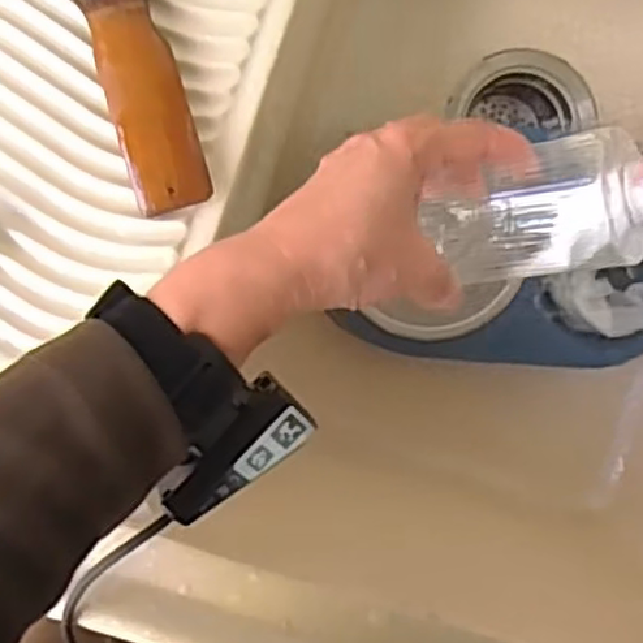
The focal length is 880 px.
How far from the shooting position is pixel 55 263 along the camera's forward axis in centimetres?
43.9

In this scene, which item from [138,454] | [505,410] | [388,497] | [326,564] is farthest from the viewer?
[505,410]

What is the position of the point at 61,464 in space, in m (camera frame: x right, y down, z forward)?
(-0.089, 0.049, 0.300)

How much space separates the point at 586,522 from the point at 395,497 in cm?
13.3

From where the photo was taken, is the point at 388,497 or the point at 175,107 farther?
the point at 388,497

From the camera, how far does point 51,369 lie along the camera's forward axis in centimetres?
30.8

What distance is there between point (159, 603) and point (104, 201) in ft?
0.659

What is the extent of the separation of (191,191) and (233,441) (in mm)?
139

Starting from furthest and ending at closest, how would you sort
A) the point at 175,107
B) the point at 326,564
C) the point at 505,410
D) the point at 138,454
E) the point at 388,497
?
the point at 505,410, the point at 388,497, the point at 326,564, the point at 175,107, the point at 138,454

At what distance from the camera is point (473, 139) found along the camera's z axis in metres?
0.395

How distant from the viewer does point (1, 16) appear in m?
0.434

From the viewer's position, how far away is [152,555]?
0.435m

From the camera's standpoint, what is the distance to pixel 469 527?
2.111 ft

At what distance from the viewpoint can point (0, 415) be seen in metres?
0.299

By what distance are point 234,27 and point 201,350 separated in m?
0.205

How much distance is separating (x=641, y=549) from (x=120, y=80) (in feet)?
1.465

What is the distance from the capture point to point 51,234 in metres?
0.438

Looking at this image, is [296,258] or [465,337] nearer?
[296,258]

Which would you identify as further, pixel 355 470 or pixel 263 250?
pixel 355 470

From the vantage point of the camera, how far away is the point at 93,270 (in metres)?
0.441

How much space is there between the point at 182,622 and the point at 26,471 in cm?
17.4

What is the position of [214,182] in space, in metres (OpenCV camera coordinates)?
(-0.055, -0.071, 0.444)

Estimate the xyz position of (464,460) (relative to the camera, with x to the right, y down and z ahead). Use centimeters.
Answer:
(10.8, 10.6, 69.2)
